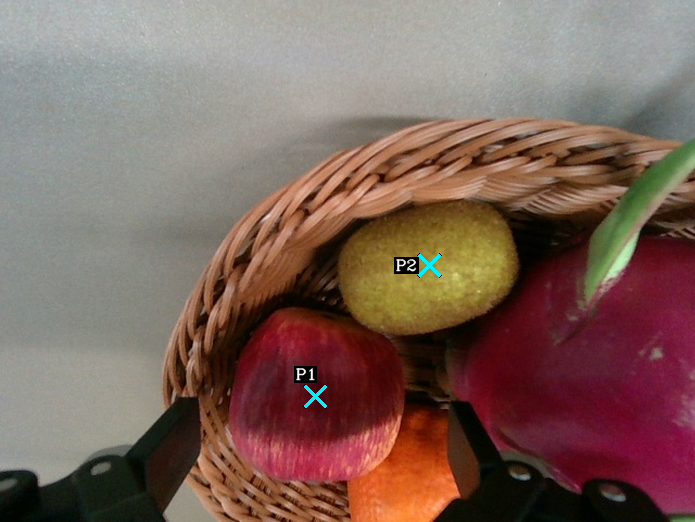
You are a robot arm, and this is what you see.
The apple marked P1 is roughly 2.6 inches across.
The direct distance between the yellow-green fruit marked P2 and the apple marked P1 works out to 2.4 inches.
